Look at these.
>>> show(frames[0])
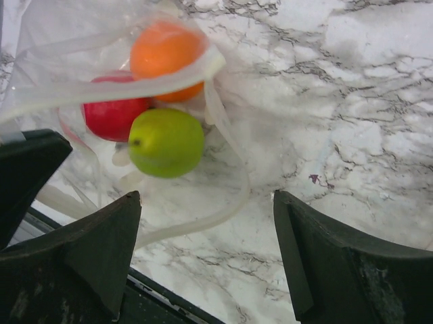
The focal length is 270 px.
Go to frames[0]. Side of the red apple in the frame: left.
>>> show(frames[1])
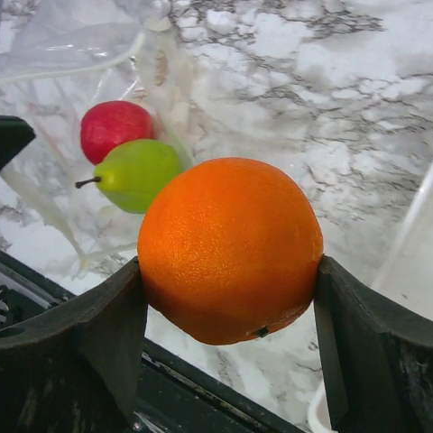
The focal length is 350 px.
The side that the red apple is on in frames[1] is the left.
